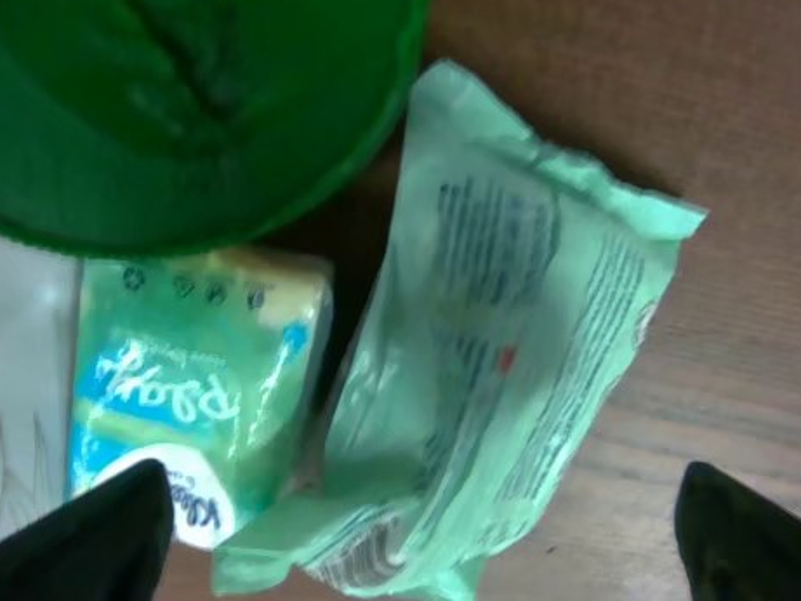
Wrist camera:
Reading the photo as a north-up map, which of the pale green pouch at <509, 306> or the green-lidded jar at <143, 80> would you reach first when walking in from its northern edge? the green-lidded jar
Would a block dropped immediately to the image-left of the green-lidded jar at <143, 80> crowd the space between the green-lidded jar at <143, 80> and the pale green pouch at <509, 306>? no
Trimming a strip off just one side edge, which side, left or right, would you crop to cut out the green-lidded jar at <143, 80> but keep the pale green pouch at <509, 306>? left
